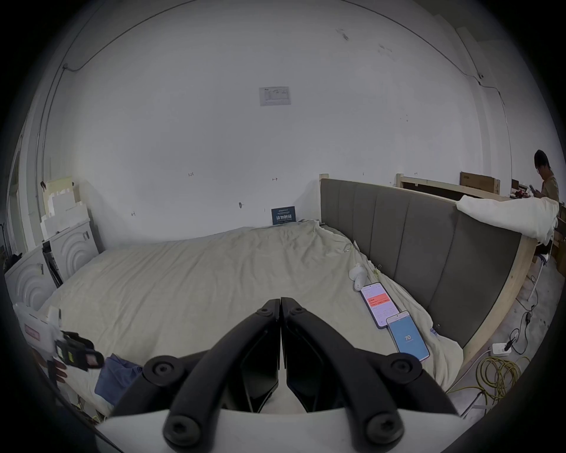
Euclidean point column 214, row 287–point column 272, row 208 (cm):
76.8
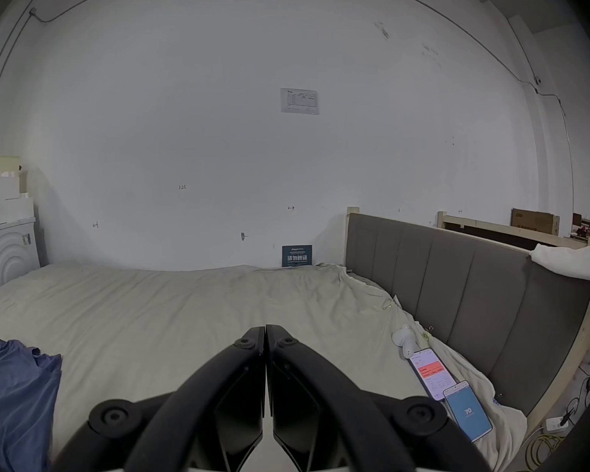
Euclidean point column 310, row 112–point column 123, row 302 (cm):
132.5
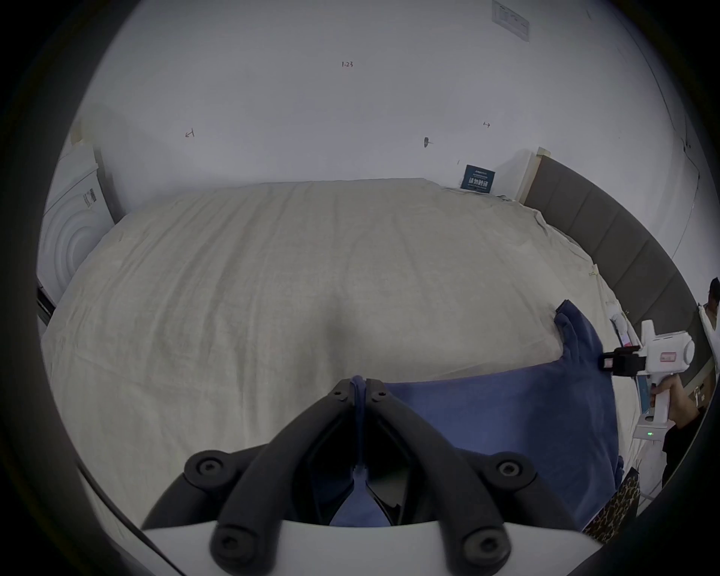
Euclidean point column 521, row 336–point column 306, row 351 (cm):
35.3
